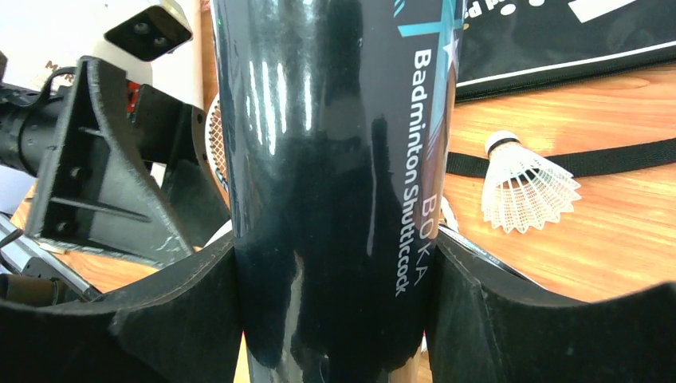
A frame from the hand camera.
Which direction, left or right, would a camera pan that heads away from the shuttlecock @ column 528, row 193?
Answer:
Left
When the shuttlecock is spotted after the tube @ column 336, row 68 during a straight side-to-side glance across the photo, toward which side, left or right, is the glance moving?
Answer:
Right
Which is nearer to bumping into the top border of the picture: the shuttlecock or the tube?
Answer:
The tube
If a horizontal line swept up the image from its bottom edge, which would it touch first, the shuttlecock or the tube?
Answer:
The shuttlecock
